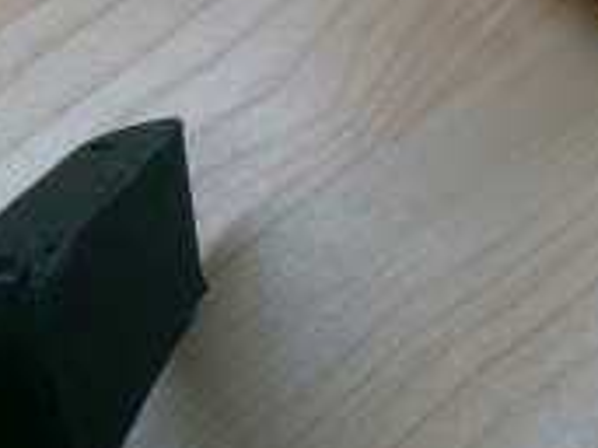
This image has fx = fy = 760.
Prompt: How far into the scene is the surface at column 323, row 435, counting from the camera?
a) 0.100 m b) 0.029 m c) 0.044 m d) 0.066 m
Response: a) 0.100 m

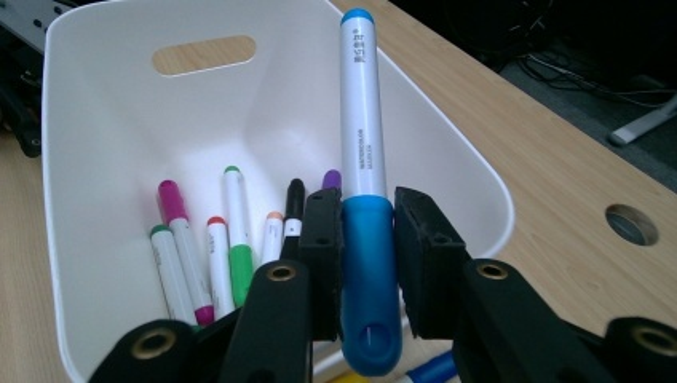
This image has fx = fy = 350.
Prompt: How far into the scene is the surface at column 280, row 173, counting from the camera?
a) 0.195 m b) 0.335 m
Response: b) 0.335 m

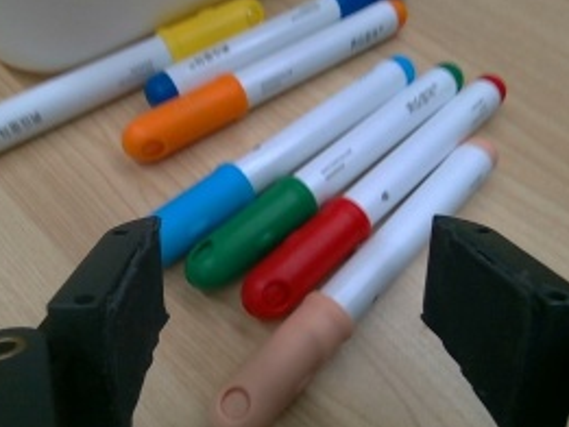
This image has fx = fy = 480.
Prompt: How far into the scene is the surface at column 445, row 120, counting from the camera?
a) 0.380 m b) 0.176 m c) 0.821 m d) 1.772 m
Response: b) 0.176 m

